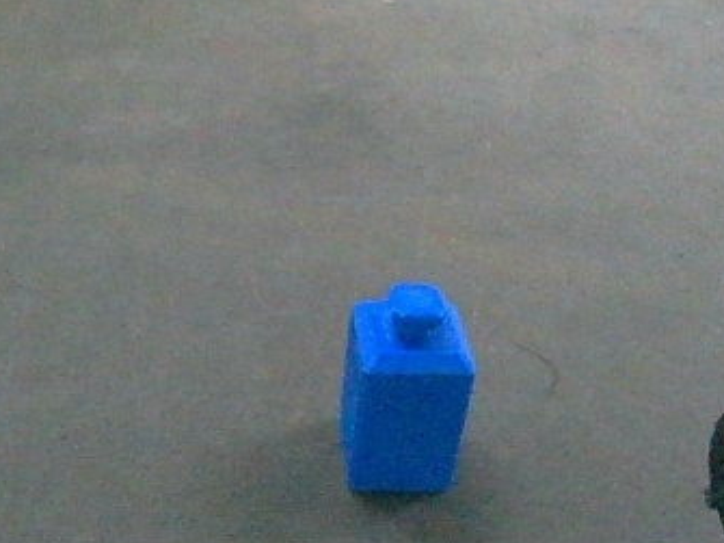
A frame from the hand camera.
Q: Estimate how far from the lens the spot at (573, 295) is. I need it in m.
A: Its depth is about 0.534 m.
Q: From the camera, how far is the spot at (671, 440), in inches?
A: Depth: 17.1 in.
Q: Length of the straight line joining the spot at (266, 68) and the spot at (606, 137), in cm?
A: 31.3 cm
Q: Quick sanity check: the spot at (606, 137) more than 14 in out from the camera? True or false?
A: true
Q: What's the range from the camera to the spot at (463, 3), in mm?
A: Close to 1060 mm.
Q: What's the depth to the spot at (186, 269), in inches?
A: Close to 20.4 in.
